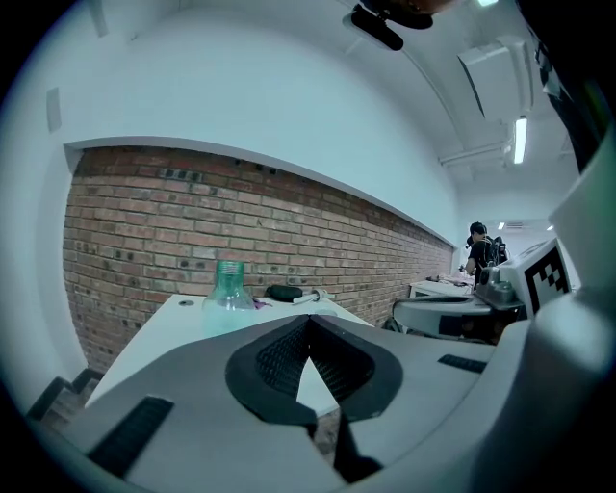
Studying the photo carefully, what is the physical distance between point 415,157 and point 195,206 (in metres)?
2.040

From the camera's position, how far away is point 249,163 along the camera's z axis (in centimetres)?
67.0

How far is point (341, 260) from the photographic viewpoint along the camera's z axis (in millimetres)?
970

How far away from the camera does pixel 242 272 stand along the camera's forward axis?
31.4cm

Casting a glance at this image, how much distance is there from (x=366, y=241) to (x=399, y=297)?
34.46 inches

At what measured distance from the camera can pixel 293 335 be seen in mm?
83

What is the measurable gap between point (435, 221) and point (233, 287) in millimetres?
2295

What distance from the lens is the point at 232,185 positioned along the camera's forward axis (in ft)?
2.099

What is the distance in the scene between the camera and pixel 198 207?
22.59 inches

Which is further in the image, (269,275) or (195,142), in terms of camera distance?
(269,275)

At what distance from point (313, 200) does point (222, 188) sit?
49.9cm

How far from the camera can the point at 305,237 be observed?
838 mm

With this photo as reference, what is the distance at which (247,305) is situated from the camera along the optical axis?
31.1 centimetres

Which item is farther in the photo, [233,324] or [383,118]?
[383,118]

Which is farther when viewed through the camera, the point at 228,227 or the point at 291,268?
the point at 291,268

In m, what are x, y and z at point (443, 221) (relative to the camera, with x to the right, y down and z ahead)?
(2.107, -0.373, 1.794)

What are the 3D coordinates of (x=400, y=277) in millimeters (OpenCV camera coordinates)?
(978, 341, 1380)
